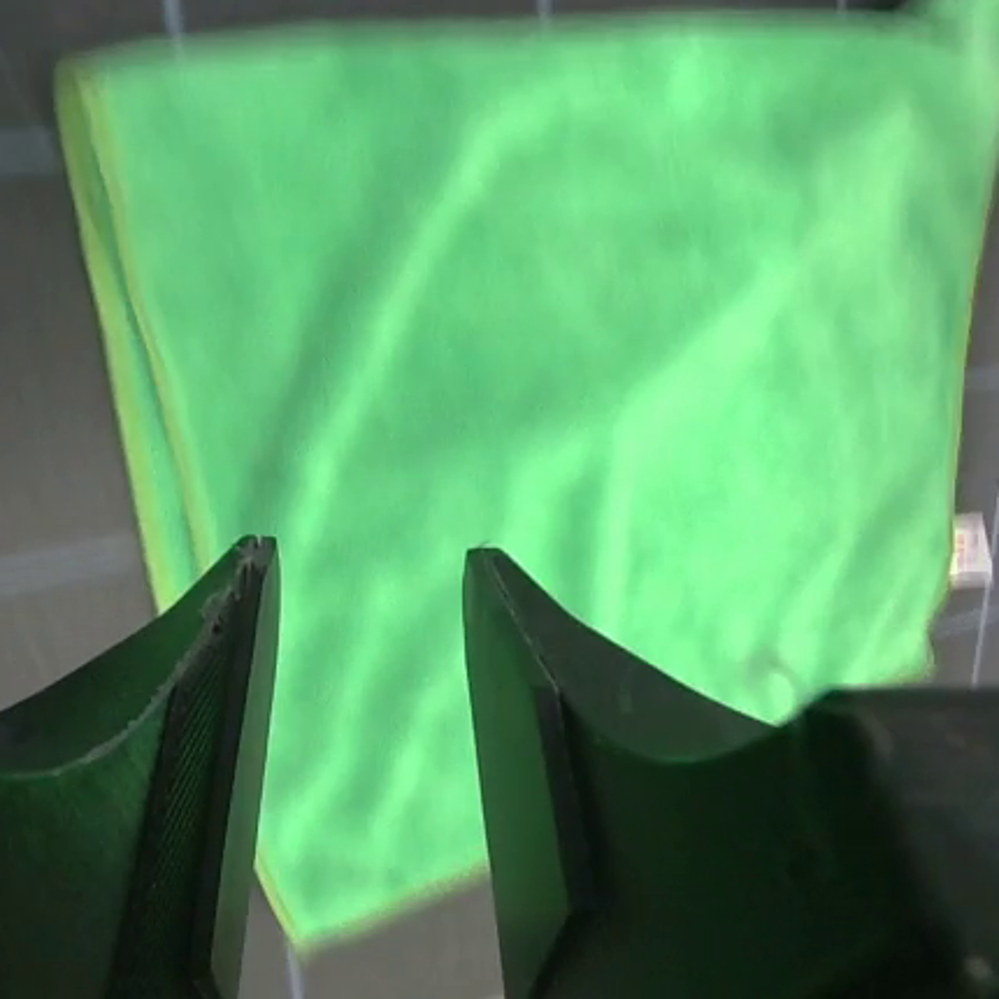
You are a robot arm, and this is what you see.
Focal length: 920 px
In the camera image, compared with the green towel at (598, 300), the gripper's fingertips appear lower.
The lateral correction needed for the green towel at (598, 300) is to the right.
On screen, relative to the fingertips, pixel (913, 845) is lower.
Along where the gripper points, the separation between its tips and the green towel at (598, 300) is 136 mm.
